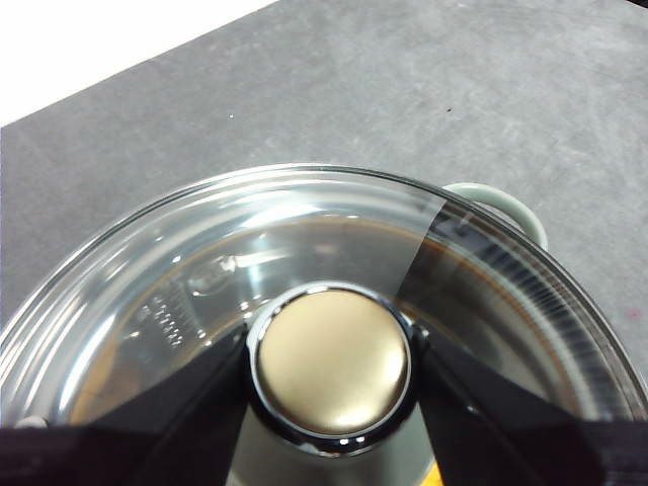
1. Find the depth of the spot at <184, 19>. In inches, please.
20.8
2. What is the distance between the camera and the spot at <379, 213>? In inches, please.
8.3
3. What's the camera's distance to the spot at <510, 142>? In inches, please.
18.0
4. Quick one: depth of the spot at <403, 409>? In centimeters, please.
10.6
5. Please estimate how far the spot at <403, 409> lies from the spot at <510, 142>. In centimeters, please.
41.1
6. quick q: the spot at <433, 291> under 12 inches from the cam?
yes
